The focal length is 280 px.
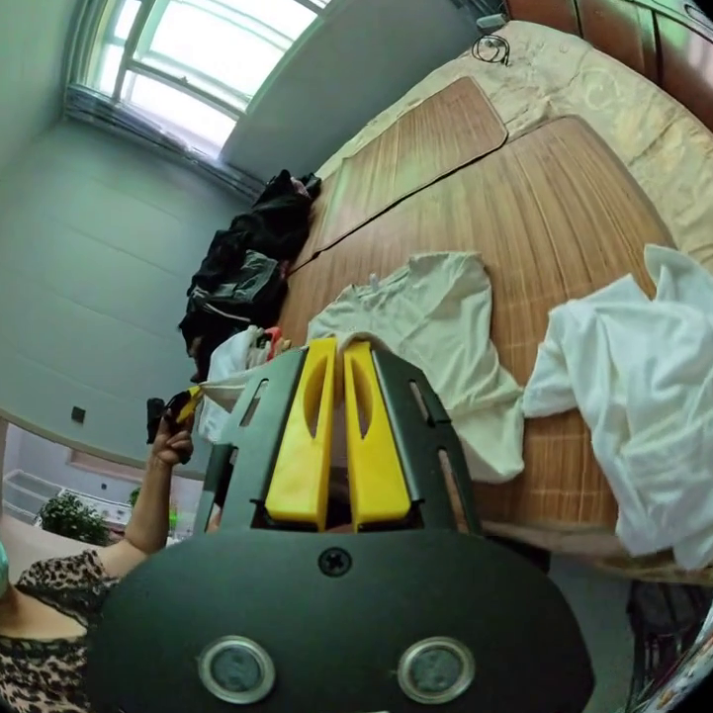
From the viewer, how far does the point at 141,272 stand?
1.89m

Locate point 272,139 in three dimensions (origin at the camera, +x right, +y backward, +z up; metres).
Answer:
(-0.712, -1.894, 1.882)

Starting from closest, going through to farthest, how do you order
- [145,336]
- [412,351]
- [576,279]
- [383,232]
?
1. [576,279]
2. [412,351]
3. [383,232]
4. [145,336]

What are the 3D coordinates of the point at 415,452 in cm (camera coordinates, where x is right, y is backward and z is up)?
(1.7, -7.3, -2.7)

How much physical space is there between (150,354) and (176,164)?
78.84 inches

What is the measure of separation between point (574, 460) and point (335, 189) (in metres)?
1.35

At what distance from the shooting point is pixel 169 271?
206.1cm

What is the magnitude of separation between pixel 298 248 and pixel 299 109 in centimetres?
146.7

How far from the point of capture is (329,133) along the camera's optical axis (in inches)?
69.08

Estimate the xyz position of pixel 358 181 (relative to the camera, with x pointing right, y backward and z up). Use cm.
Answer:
(1.4, -101.9, 72.9)

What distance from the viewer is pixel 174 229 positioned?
6.891 ft

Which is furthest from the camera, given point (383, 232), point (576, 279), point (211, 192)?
point (211, 192)

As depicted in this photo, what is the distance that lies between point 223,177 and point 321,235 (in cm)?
212.0

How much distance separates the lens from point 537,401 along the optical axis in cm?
31.8

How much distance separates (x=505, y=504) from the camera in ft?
1.03

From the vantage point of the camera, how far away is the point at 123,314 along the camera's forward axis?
1.76 meters

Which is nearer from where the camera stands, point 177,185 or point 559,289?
point 559,289

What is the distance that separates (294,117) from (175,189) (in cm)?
140.7

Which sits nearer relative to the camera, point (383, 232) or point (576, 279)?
point (576, 279)

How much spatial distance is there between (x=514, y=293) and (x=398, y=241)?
371 millimetres

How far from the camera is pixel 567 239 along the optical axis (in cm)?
35.8

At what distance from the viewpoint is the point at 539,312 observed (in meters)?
0.37

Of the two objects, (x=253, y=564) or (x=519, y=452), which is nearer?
(x=253, y=564)
